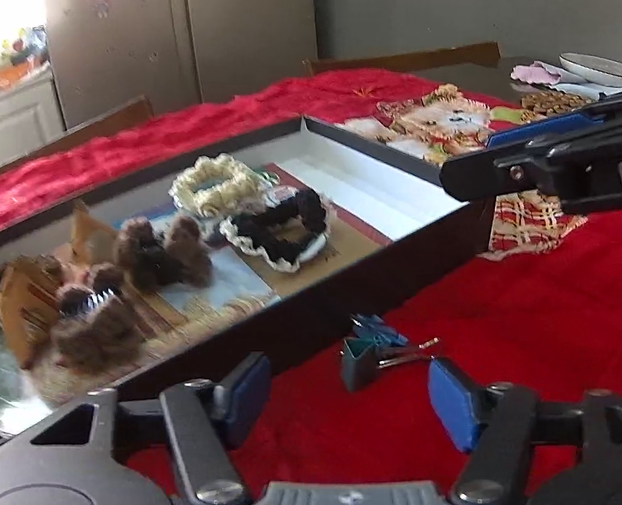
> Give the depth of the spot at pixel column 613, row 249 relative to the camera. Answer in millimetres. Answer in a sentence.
Relative to the camera, the spot at pixel column 613, row 249 sits at a depth of 252 millimetres.
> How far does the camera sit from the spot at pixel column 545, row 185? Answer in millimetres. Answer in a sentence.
The z-distance from the camera to the spot at pixel column 545, row 185 is 127 millimetres.
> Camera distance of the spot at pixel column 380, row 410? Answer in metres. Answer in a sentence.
From where the picture was taken, the spot at pixel column 380, row 410 is about 0.183 metres away.
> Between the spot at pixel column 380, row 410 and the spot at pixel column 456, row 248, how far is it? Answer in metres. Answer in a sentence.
The spot at pixel column 456, row 248 and the spot at pixel column 380, row 410 sit about 0.110 metres from each other.
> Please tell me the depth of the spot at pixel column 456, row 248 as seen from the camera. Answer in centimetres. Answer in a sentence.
The z-distance from the camera to the spot at pixel column 456, row 248 is 24.7 centimetres.
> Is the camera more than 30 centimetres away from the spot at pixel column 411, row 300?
No.
